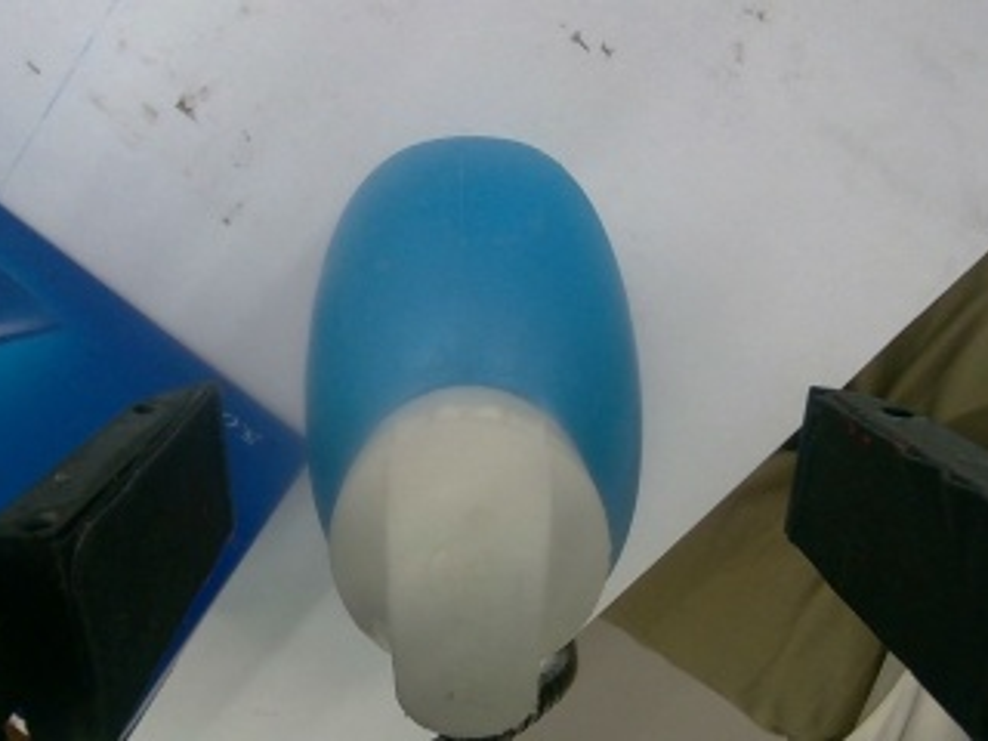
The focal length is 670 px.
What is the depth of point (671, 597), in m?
0.385
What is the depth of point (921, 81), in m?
0.223
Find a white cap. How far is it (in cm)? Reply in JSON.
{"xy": [470, 532], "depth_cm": 6.6}
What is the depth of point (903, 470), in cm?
7.7
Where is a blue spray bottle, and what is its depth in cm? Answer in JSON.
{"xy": [477, 396], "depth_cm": 7.8}
